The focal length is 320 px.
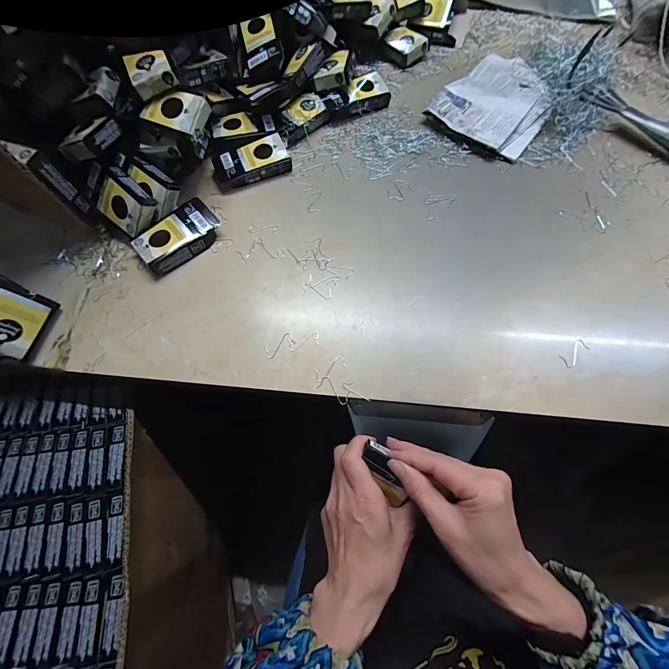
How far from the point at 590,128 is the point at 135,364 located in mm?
668

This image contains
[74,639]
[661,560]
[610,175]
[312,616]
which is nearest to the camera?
[312,616]

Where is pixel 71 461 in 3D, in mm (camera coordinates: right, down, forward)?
(-298, 144, 365)

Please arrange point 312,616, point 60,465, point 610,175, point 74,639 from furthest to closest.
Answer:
point 610,175 > point 60,465 > point 74,639 > point 312,616

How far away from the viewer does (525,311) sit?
0.36 metres

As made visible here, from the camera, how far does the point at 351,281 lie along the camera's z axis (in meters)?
0.38

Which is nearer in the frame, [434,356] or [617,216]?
[434,356]

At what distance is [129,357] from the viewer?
1.155ft

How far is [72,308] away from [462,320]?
17.77 inches

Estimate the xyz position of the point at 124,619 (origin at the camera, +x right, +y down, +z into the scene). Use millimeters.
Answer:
(-201, 272, 308)

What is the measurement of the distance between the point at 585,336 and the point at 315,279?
29.9 centimetres

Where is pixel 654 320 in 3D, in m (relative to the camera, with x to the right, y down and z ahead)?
(0.347, -0.015, 0.349)

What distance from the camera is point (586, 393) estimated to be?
0.32m

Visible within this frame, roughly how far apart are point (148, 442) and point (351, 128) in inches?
20.55

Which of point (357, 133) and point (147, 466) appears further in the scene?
point (357, 133)

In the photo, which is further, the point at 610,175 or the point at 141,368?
the point at 610,175

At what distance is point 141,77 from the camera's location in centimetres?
34.6

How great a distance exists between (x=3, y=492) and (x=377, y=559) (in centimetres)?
41.5

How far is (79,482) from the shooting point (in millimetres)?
357

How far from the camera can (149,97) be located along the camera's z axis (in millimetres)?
359

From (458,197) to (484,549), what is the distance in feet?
1.27

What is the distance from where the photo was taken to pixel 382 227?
0.41 metres

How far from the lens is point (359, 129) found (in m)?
0.47
